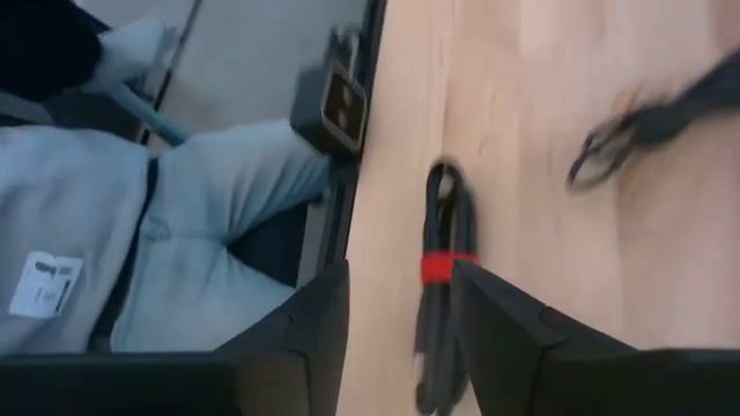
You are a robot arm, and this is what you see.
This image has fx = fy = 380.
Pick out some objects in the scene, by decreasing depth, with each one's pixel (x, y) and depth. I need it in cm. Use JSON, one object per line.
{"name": "black box", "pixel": [330, 110], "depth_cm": 23.0}
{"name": "black bundled cable", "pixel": [450, 235], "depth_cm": 19.6}
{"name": "black bundled cable", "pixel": [611, 145], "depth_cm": 19.2}

